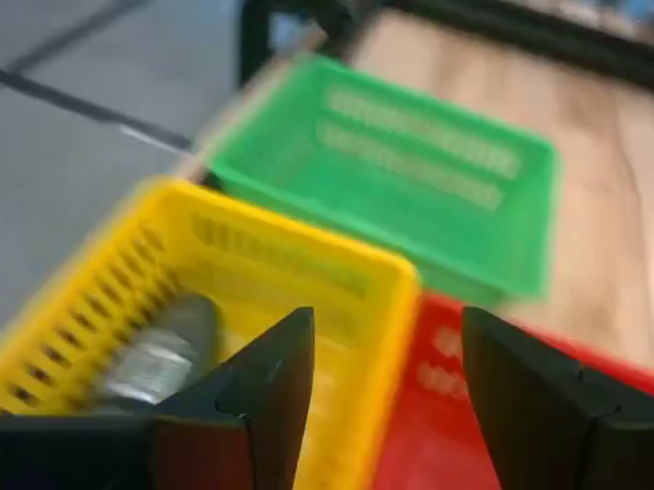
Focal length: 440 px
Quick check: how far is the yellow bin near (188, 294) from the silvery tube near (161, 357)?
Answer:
4.0 cm
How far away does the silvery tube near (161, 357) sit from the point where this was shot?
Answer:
16.2 cm
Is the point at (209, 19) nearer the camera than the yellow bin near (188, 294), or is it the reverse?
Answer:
The yellow bin near (188, 294)
